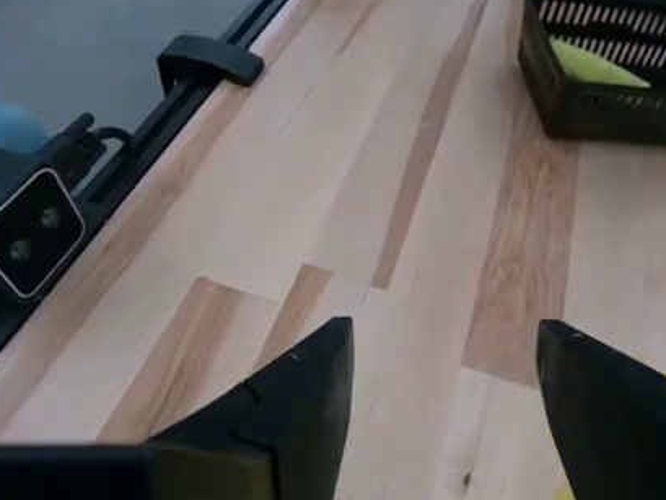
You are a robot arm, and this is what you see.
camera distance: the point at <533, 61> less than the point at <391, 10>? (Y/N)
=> Y
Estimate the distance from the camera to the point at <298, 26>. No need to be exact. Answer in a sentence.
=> Seen from the camera, the point at <298, 26> lies at a depth of 39cm.
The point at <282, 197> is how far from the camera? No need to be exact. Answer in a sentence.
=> The depth at the point at <282, 197> is 29cm.
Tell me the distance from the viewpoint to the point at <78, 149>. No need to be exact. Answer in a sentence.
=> The point at <78, 149> has a depth from the camera of 26cm.
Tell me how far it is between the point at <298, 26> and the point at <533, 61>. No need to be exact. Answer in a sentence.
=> The vector from the point at <298, 26> to the point at <533, 61> has a length of 17cm.
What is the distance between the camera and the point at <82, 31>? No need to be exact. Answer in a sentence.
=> The point at <82, 31> lies at roughly 171cm from the camera.
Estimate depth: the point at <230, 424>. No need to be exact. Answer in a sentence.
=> Judging by eye, the point at <230, 424> is 7cm from the camera.
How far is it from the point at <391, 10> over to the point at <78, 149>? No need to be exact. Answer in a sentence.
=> The vector from the point at <391, 10> to the point at <78, 149> has a length of 26cm.
